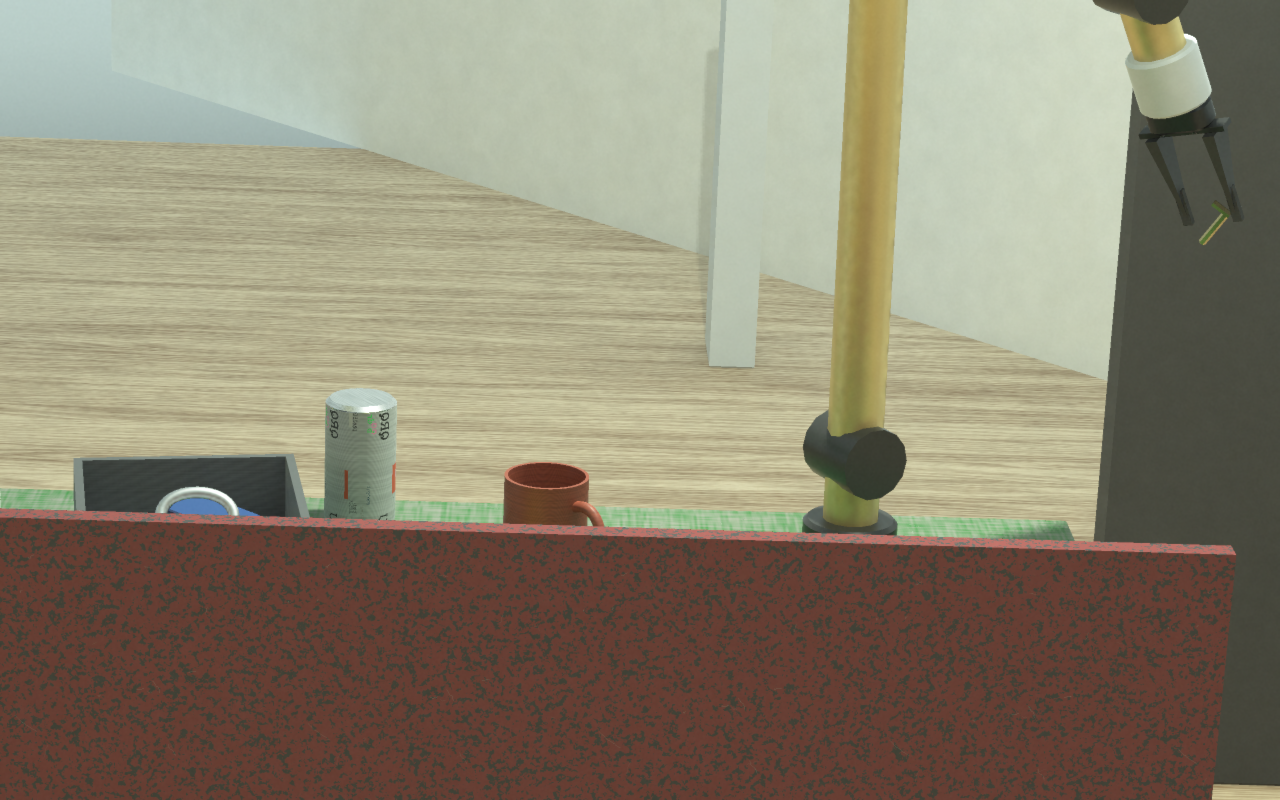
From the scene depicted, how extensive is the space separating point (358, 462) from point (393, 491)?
2.08 inches

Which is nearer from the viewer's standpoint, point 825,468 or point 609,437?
point 825,468

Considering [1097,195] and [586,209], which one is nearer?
[1097,195]

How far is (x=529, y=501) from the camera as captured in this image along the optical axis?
9.493 ft

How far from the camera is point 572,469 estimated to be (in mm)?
2949

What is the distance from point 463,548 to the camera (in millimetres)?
2444

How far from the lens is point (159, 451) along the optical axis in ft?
17.63

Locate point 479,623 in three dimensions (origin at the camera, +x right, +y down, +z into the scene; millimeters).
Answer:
(-120, 167, 2462)

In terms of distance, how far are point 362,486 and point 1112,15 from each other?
10.094 feet

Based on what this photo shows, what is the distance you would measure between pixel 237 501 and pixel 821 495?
7.746ft

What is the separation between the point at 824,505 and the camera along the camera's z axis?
9.974 feet

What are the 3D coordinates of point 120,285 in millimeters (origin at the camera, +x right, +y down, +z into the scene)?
(-996, -219, 6317)

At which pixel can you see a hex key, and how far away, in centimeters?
[1217,222], 315.5 centimeters

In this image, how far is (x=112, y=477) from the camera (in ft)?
9.85

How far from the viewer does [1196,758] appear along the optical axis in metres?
2.51

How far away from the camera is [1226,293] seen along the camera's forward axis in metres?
4.06

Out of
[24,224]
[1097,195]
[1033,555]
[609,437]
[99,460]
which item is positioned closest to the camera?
[1033,555]

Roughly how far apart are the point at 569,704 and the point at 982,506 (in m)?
2.86
